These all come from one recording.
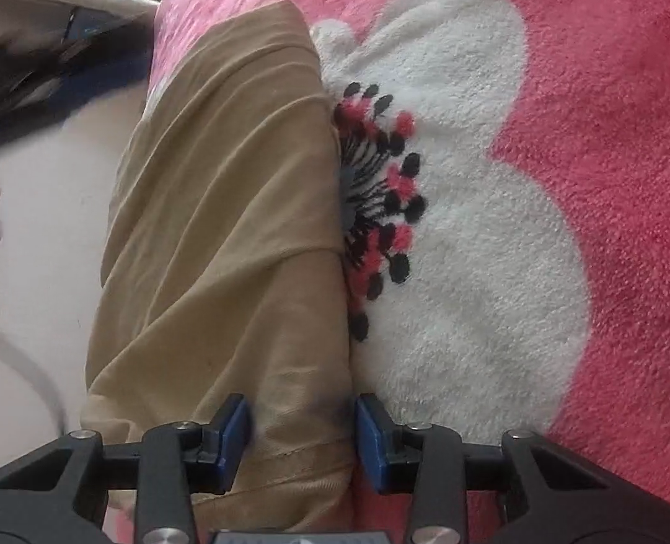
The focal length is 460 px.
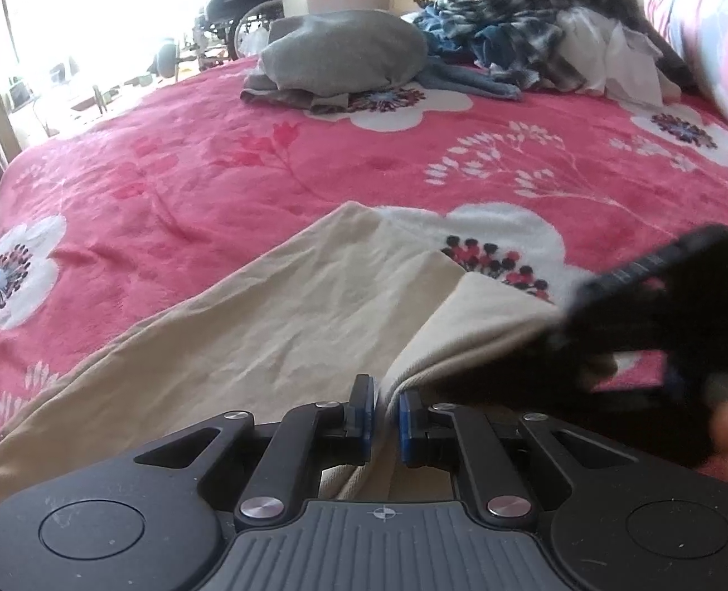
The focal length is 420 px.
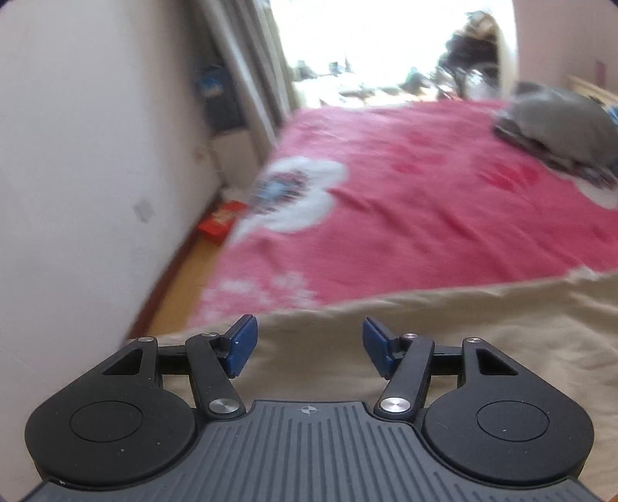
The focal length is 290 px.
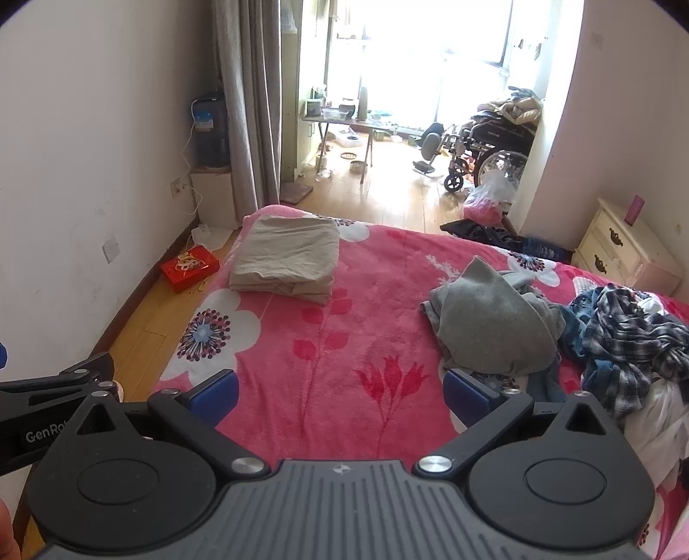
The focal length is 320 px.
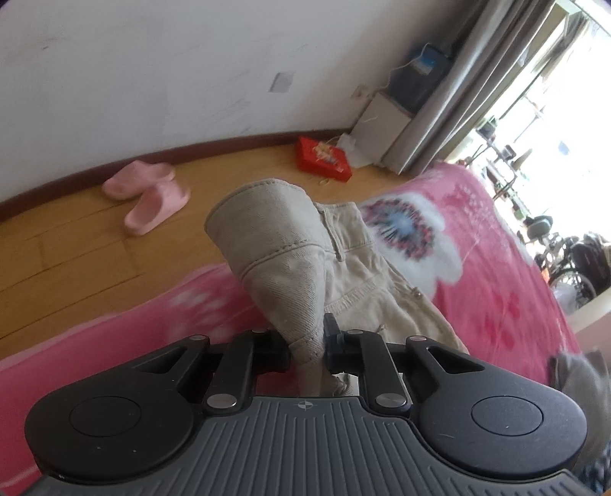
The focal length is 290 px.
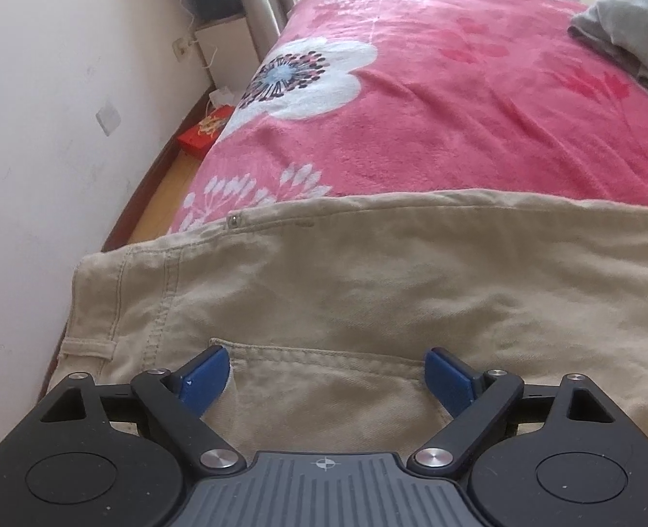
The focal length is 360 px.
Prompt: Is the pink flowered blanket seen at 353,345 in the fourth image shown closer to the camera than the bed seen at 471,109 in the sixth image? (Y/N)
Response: N

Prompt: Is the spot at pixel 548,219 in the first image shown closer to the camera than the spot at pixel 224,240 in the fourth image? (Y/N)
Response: Y

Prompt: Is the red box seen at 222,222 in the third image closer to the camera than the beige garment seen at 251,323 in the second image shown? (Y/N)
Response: N

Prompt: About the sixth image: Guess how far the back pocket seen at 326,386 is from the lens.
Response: approx. 14.3 cm

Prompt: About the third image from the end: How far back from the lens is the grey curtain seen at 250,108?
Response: approx. 133.6 cm

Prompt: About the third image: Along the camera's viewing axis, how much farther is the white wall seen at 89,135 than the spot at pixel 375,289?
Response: approx. 46.4 cm

